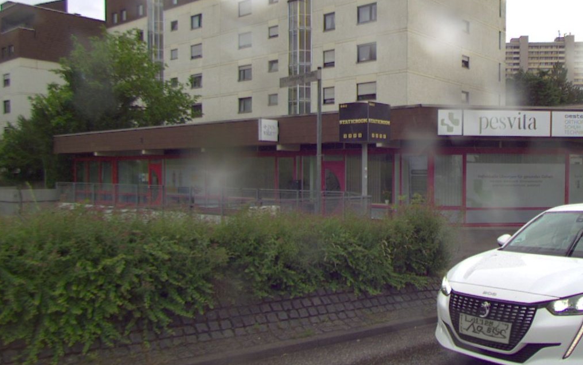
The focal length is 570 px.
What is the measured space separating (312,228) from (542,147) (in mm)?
15188

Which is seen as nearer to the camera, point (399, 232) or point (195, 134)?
point (399, 232)

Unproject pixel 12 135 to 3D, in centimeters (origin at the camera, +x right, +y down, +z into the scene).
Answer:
(-2624, -427, 5823)

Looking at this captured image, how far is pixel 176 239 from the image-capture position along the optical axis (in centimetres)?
556

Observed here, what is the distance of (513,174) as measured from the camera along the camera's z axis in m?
19.3

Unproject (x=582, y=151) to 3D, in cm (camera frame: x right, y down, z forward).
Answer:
(1087, -113, 2008)

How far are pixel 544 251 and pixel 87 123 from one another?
3888 centimetres

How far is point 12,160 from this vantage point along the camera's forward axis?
5815 cm

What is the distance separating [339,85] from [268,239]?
37.3 m

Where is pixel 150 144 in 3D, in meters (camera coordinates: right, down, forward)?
(-7.02, -1.83, 29.95)

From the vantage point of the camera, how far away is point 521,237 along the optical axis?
5.74 metres

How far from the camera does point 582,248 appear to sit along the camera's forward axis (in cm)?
485

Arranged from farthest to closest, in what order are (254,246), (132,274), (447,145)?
(447,145)
(254,246)
(132,274)

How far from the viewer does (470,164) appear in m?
19.3

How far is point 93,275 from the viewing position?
5224mm

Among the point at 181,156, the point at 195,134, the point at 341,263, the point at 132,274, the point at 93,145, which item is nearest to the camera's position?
the point at 132,274

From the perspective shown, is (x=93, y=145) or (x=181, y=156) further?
(x=93, y=145)

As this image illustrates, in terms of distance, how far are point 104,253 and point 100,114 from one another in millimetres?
36516

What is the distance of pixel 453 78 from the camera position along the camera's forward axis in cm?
4229

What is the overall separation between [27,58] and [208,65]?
68.4 ft

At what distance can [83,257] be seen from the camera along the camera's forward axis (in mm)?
5303

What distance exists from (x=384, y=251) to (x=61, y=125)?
34699mm

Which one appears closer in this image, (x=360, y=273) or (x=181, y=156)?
(x=360, y=273)
